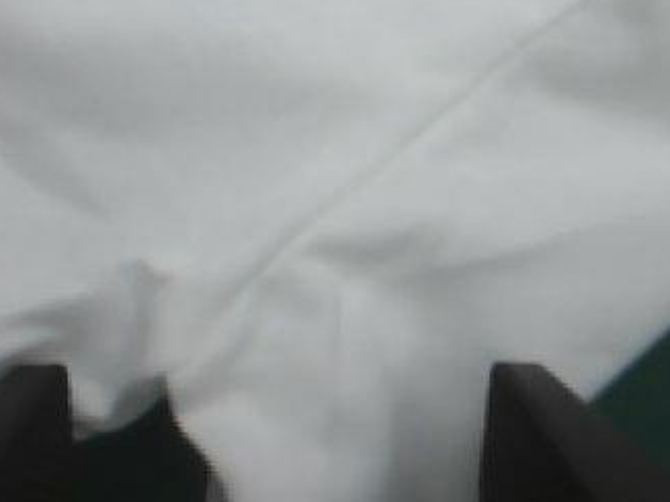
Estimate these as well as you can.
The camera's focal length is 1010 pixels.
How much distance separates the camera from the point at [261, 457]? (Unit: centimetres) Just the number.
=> 13
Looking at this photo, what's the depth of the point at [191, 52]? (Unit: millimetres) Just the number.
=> 129
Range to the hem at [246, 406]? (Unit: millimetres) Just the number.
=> 133
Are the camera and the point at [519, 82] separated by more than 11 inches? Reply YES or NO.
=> NO
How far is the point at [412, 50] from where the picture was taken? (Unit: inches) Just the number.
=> 6
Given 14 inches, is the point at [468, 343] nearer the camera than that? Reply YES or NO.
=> YES
